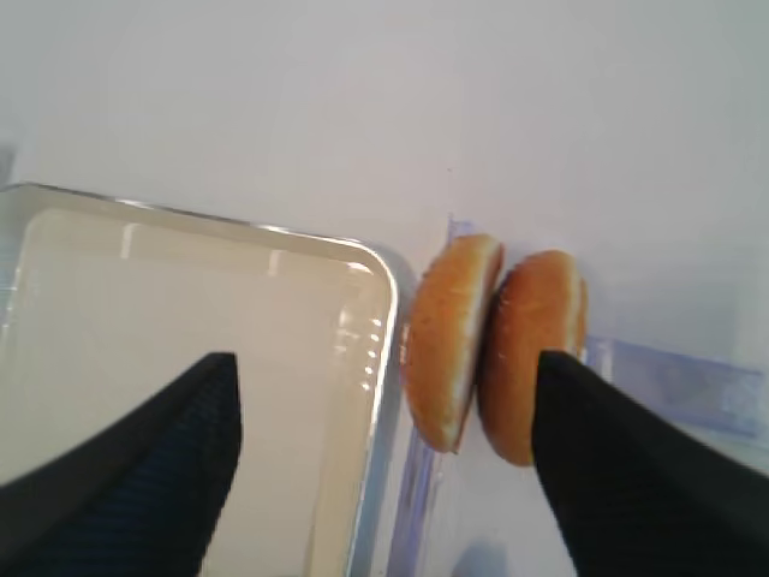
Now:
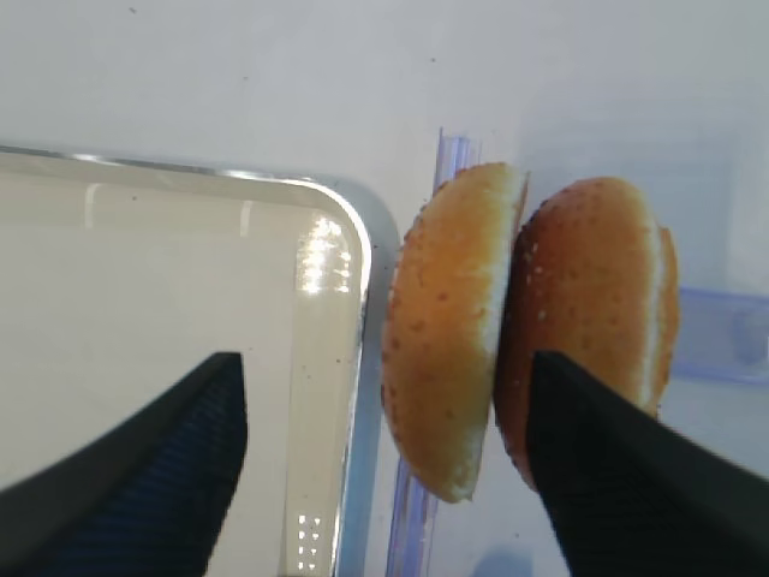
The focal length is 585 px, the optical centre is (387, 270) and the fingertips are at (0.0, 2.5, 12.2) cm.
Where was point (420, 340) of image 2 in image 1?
[427, 328]
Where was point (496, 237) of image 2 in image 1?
[476, 272]
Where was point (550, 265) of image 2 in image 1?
[512, 298]
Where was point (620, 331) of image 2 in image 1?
[551, 337]
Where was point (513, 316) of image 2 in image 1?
[490, 331]
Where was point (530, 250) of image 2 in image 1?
[502, 291]
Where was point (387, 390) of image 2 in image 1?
[405, 363]
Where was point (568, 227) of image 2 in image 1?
[524, 276]
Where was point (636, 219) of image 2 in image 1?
[564, 272]
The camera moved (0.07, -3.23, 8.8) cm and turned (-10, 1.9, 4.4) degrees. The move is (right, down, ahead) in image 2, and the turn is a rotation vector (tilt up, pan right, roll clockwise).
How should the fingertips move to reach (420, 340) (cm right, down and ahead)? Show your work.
Match in image 1: (427, 328)
Lens distortion: small
Without the rotation = (427, 328) rotated by (10, -1.9, -4.4) degrees = (408, 223)
Parallax in y = 223 - 340 = -117 px
Pixels from centre = 223 - 270 = -47 px
Depth = (focal length · move down - pixels from centre · move ahead) / parallax = (585 · (-3.23) - (-47) · 8.8) / (-117) = (-1889.55 - (-413.6)) / (-117) = -1475.95 / (-117) = 12.6 cm
Right of the camera = (x - centre x) · depth / focal length = (420 - 387) · 12.6 / 585 = 0.7 cm
Down from the camera = (y - centre y) · depth / focal length = (340 - 270) · 12.6 / 585 = 1.5 cm
Offset = (right, down, depth) - fingertips = (0.7, 1.5, 12.6) - (0.0, 2.5, 12.2) = (0.7, -1.0, 0.4) cm
Would closing now pinch that exact spot? maybe
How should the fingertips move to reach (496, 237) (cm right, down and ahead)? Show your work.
Match in image 1: (476, 272)
Lens distortion: small
Without the rotation = (476, 272) rotated by (10, -1.9, -4.4) degrees = (453, 163)
Parallax in y = 163 - 237 = -74 px
Pixels from centre = 163 - 270 = -107 px
Depth = (focal length · move down - pixels from centre · move ahead) / parallax = (585 · (-3.23) - (-107) · 8.8) / (-74) = (-1889.55 - (-941.6)) / (-74) = -947.95 / (-74) = 12.8 cm
Right of the camera = (x - centre x) · depth / focal length = (496 - 387) · 12.8 / 585 = 2.4 cm
Down from the camera = (y - centre y) · depth / focal length = (237 - 270) · 12.8 / 585 = -0.7 cm
Offset = (right, down, depth) - fingertips = (2.4, -0.7, 12.8) - (0.0, 2.5, 12.2) = (2.4, -3.2, 0.6) cm
Would closing now pinch that exact spot? no
